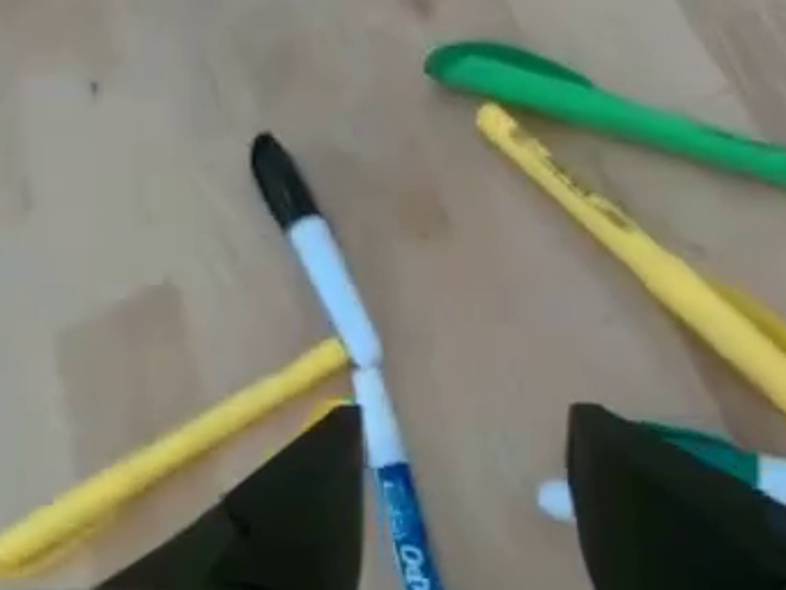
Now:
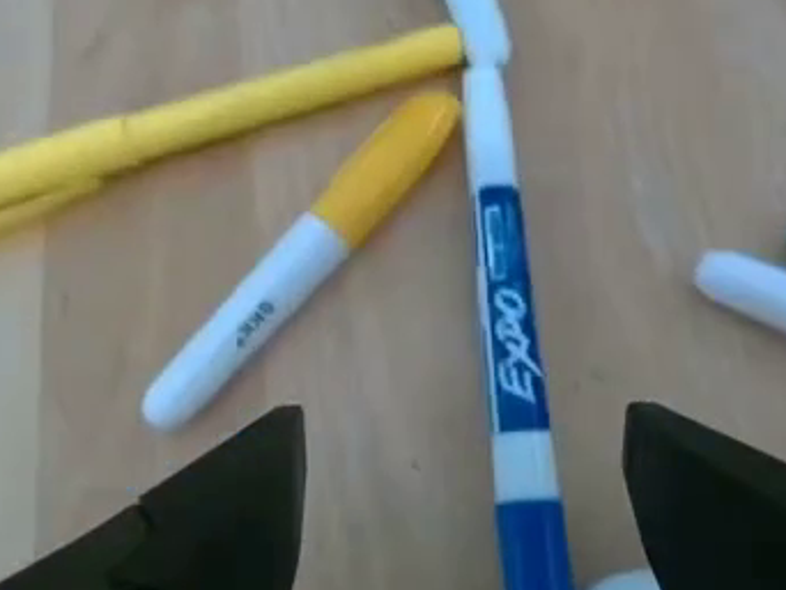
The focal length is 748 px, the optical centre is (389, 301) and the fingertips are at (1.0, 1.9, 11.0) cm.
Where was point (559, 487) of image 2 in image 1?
out of view
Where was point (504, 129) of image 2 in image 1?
[389, 416]
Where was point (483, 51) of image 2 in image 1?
[363, 355]
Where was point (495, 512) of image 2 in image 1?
out of view
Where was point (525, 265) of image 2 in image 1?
[419, 521]
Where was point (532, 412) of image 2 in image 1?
out of view
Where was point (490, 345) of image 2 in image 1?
out of view
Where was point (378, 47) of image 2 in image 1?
[289, 365]
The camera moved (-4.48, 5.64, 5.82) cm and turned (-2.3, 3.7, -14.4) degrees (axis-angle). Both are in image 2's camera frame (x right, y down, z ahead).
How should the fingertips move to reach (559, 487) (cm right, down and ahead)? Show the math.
In image 1: out of view, so can't triangulate
Estimated depth ~ 12.7 cm
Right of the camera = (x - centre x) * depth / focal length = (559 - 389) * 12.7 / 748 = 2.9 cm
Down from the camera = (y - centre y) * depth / focal length = (487 - 301) * 12.7 / 748 = 3.2 cm
From the fingertips = (right, down, depth) - fingertips = (2.9, 3.2, 12.7) - (1.0, 1.9, 11.0) = (1.9, 1.3, 1.7) cm
If I closed now, would that point be between the fingertips? no
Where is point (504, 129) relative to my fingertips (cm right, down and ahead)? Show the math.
In image 1: (389, 416)
Lens distortion: small
Without the rotation = (389, 416) rotated by (2.3, -3.7, 14.4) degrees = (316, 376)
Parallax in y = 376 - 129 = 247 px
Pixels from centre = 376 - 301 = 75 px
Depth = (focal length * move down - pixels from centre * move ahead) / parallax = (748 * 5.64 - 75 * 5.82) / 247 = (4218.72 - 436.5) / 247 = 3782.22 / 247 = 15.3 cm
Right of the camera = (x - centre x) * depth / focal length = (504 - 389) * 15.3 / 748 = 2.4 cm
Down from the camera = (y - centre y) * depth / focal length = (129 - 301) * 15.3 / 748 = -3.5 cm
From the fingertips = (right, down, depth) - fingertips = (2.4, -3.5, 15.3) - (1.0, 1.9, 11.0) = (1.4, -5.4, 4.3) cm
If I closed now, would that point be between the fingertips? no
